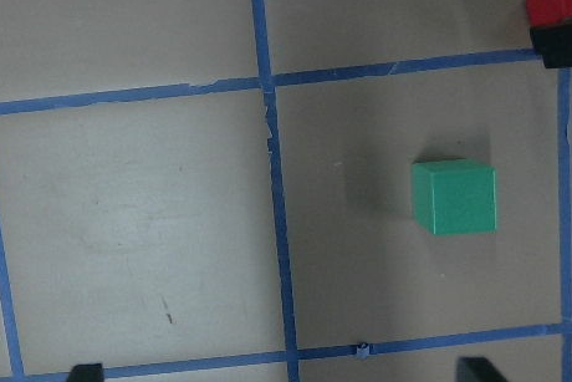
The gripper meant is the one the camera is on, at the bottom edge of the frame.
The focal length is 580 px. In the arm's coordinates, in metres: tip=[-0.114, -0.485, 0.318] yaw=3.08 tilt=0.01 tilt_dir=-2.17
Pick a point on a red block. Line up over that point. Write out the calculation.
Red block: at (555, 5)
Spot straight below the gripper: (246, 194)
Gap right in the image ≈ 0.229 m
Gap up in the image ≈ 0.141 m
Image right, in the arm's axes = (cos(yaw), sin(yaw)) = (cos(3.08), sin(3.08)) = (-0.998, 0.062)
Image up, in the arm's axes = (-sin(yaw), cos(yaw)) = (-0.062, -0.998)
Move = gap right × image right + gap up × image up = 0.229 × (-0.998, 0.062) + 0.141 × (-0.062, -0.998) = (-0.237, -0.127) m
Target = tip + move = (-0.114, -0.485) + (-0.237, -0.127) = (-0.351, -0.612) m
Distance to move = √((-0.237)² + (-0.127)²) = 0.269 m
Already lined up (within 0.02 m)? 0.269 ≥ 0.02, so no
